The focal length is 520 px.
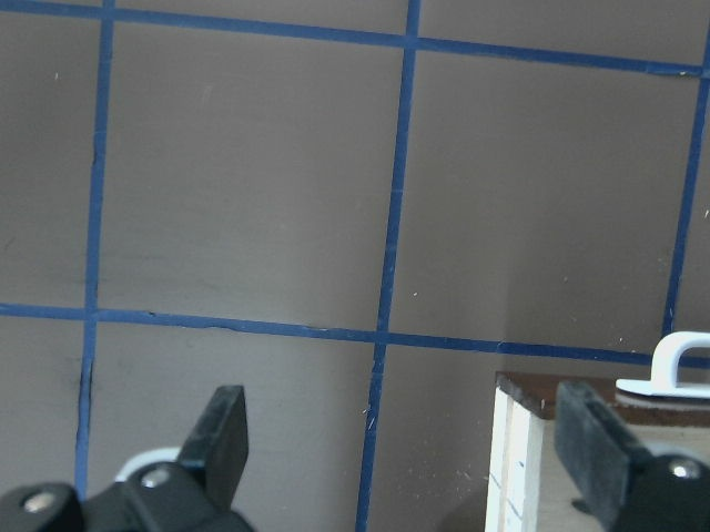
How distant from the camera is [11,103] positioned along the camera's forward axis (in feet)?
1.324

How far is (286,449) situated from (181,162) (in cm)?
24.9

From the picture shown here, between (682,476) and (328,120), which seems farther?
(328,120)

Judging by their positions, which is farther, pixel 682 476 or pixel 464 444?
pixel 464 444

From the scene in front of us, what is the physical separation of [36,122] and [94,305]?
0.151 meters

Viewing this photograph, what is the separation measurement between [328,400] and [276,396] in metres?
0.043

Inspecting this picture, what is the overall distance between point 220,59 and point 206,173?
9.0 cm

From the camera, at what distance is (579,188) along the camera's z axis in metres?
0.422

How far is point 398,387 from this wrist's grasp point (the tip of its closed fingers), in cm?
27.8

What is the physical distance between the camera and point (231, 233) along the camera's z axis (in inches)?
16.39

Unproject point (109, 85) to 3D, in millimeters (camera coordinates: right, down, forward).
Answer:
(-199, -140, 405)

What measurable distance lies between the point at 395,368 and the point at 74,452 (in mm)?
273

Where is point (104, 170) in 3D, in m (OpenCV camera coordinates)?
(-0.205, -0.075, 0.410)

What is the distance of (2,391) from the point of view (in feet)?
1.380

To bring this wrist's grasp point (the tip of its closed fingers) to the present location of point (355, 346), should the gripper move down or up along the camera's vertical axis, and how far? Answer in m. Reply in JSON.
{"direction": "down", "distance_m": 0.029}

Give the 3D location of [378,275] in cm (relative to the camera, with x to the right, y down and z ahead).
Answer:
(1.2, 0.9, 42.2)

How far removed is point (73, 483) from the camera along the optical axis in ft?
1.404

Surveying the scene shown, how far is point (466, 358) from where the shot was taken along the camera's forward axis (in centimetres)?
42.9

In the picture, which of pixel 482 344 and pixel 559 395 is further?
pixel 482 344

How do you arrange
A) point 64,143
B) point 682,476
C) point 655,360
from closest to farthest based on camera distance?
point 682,476, point 655,360, point 64,143

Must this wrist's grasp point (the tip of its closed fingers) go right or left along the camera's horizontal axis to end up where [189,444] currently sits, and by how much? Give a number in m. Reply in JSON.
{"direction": "left", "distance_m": 0.049}

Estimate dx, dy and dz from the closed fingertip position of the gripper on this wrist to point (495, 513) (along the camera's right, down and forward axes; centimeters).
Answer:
(6.7, 10.9, 14.8)

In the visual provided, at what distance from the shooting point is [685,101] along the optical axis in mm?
418

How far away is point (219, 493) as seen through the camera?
0.111 metres

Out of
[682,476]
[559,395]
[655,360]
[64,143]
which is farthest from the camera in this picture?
[64,143]

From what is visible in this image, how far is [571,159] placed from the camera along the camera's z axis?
1.376 ft

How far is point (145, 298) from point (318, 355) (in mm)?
147
